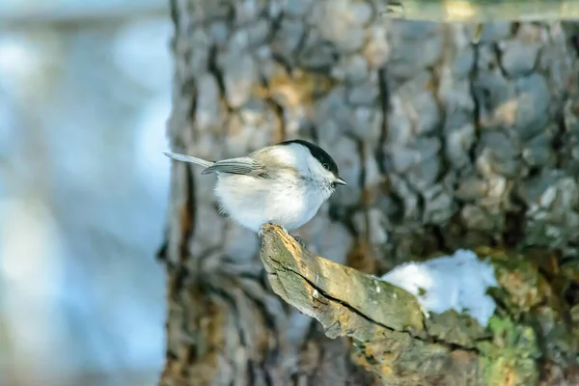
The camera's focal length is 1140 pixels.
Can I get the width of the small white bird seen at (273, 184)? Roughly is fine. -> ~5 cm
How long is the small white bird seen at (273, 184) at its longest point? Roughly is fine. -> ~12 cm
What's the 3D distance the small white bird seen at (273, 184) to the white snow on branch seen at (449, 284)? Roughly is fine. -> ~13 cm
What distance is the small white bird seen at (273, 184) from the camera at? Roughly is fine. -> ~74 cm
